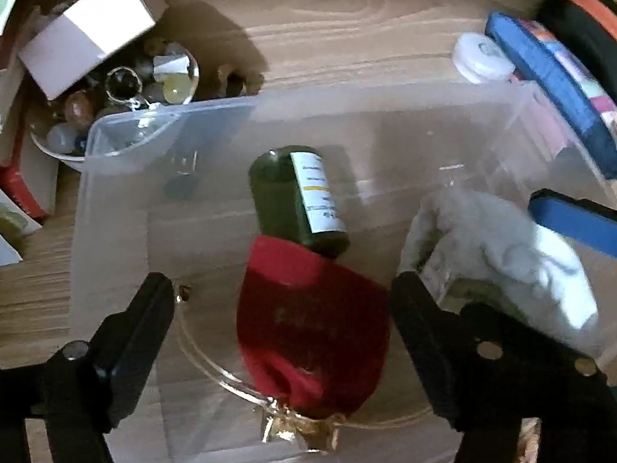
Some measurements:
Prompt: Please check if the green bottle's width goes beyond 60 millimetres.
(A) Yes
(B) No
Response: B

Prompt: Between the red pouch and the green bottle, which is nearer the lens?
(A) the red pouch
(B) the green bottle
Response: A

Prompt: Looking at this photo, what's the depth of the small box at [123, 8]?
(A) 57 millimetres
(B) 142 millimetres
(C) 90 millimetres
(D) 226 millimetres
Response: B

